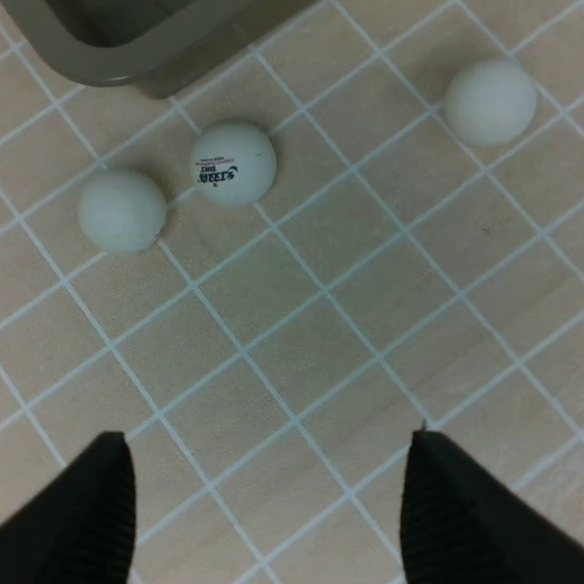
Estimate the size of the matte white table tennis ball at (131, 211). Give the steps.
True size: about 3.9 cm
Edges: (77, 211), (166, 211)
Size in the image = 166 - 77 = 89 px
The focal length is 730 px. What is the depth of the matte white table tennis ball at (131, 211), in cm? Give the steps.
Distance from the camera = focal length * true size / size in the image = 730 * 3.9 / 89 = 32.0 cm
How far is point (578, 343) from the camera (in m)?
0.33
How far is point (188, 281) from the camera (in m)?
0.34
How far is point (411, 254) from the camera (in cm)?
34.2
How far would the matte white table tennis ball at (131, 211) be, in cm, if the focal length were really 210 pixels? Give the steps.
Distance from the camera = focal length * true size / size in the image = 210 * 3.9 / 89 = 9.2 cm
